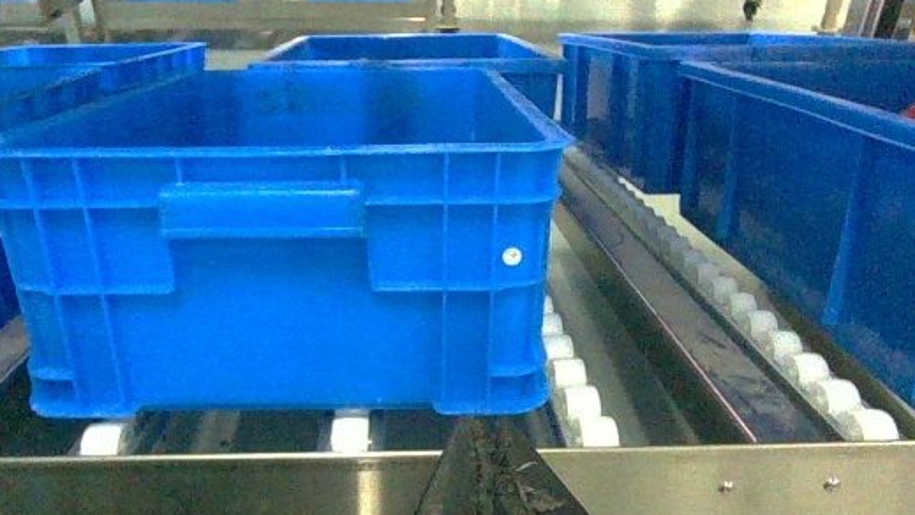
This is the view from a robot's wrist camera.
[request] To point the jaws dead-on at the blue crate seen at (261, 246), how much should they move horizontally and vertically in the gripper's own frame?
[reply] 91 millimetres to the left and 101 millimetres down
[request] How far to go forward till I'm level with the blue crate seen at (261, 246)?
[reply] 257 millimetres
